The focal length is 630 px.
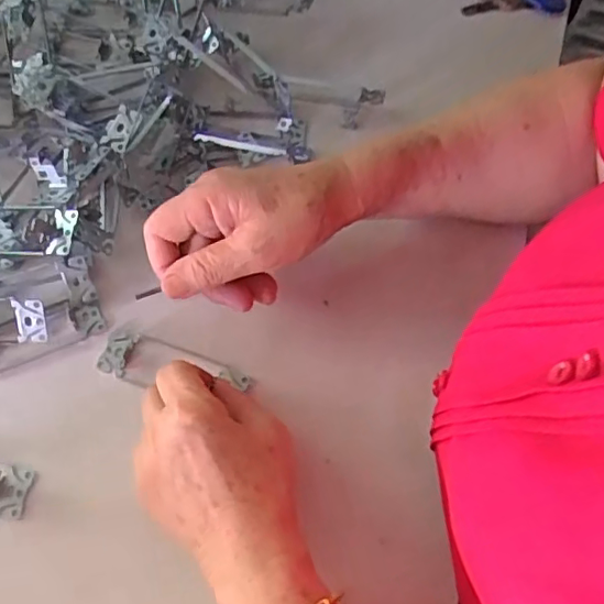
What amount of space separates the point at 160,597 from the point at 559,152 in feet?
1.295

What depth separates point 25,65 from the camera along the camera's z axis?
514 millimetres

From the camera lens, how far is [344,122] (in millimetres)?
541

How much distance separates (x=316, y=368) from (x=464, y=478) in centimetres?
15.8

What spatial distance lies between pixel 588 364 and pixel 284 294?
22.1 centimetres

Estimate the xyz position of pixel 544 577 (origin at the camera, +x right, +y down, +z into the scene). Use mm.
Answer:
(94, 107, 244)

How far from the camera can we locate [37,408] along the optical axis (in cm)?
42.0

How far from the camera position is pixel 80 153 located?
1.534 ft

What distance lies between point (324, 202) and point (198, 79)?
0.665ft

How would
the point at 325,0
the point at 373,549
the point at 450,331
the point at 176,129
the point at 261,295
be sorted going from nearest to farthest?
the point at 373,549 → the point at 261,295 → the point at 450,331 → the point at 176,129 → the point at 325,0

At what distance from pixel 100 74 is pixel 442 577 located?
0.460 meters

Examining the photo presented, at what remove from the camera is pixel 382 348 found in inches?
18.11

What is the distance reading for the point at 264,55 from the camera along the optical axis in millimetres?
569

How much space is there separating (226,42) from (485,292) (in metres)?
0.298

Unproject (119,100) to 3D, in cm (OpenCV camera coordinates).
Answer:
(-15.5, -16.9, 53.9)

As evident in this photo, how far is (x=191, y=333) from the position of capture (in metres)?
0.451

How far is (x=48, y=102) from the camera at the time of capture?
0.499 metres

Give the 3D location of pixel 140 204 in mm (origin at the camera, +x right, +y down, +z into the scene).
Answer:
(-126, -76, 492)

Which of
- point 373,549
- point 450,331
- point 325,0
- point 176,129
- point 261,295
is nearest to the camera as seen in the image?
point 373,549

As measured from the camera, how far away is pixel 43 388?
42.7 cm

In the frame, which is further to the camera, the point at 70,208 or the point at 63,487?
the point at 70,208

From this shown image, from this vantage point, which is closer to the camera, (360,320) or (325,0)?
(360,320)

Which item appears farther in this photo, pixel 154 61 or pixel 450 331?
pixel 154 61
